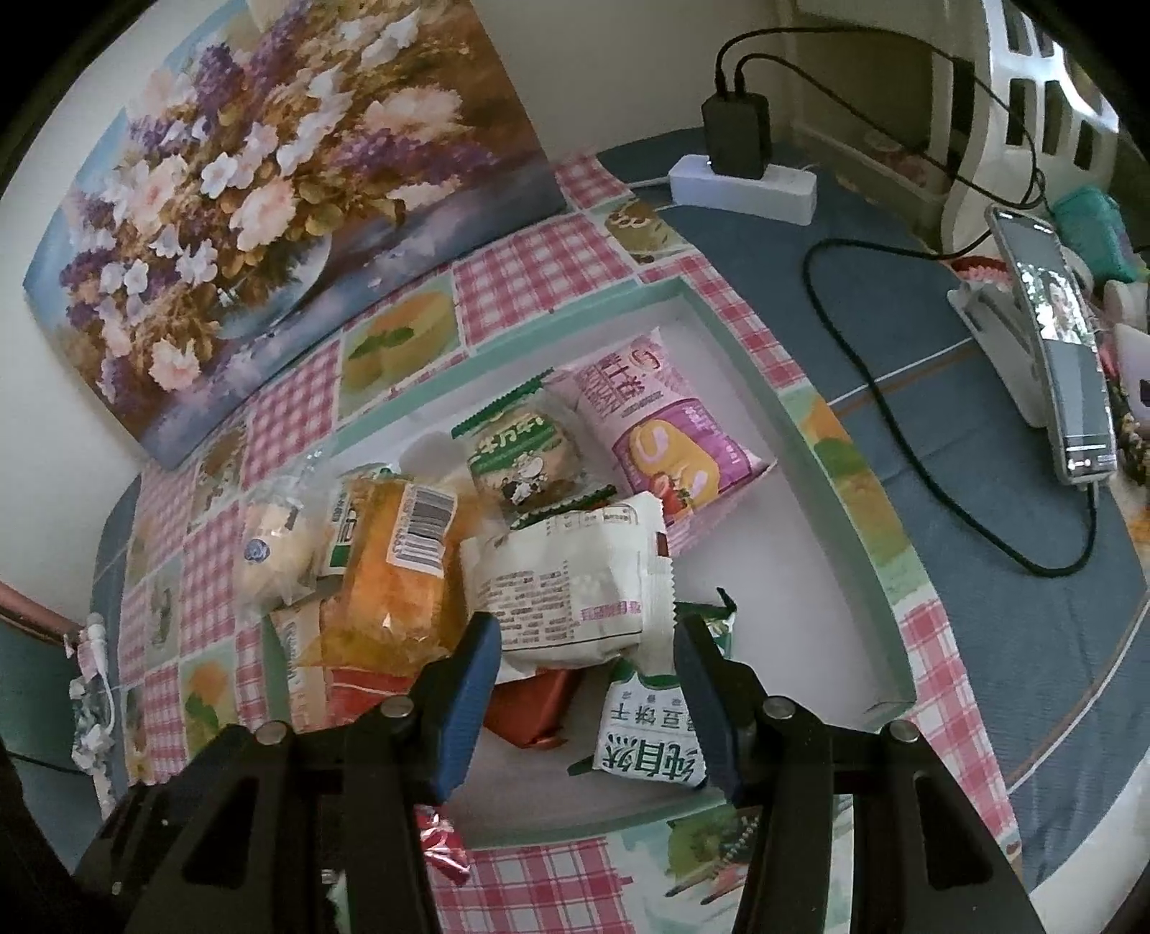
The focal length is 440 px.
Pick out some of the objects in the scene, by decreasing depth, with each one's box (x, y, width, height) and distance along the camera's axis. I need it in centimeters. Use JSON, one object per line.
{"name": "white power strip", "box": [668, 154, 149, 72], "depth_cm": 23.5}
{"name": "green white snack packet", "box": [316, 463, 79, 115], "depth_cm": 20.2}
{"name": "green white snack packet", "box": [451, 370, 164, 159], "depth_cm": 20.0}
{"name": "white snack packet", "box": [233, 444, 97, 174], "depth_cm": 16.8}
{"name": "pink snack packet", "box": [547, 328, 221, 228], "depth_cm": 16.6}
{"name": "white green tray", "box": [335, 279, 594, 570], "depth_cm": 16.4}
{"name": "red snack packet", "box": [484, 670, 98, 79], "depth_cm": 14.9}
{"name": "orange bread package", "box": [300, 476, 183, 202], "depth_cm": 14.9}
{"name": "white snack packet", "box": [461, 492, 213, 191], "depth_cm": 14.2}
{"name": "green white snack packet", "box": [592, 588, 145, 199], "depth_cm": 13.7}
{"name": "red snack packet", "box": [415, 805, 56, 81], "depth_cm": 11.9}

